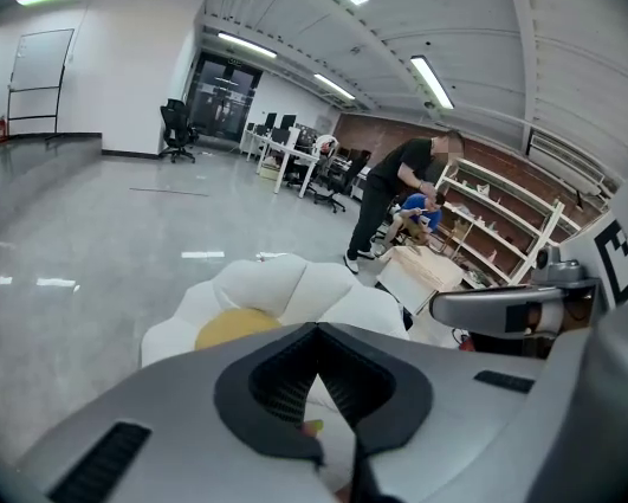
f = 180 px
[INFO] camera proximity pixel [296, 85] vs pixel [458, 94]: pixel [458, 94]
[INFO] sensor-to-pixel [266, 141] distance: 9.8 feet
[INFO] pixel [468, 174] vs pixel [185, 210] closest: pixel [185, 210]
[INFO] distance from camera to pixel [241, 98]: 12.0 feet
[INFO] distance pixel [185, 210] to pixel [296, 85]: 16.6 feet
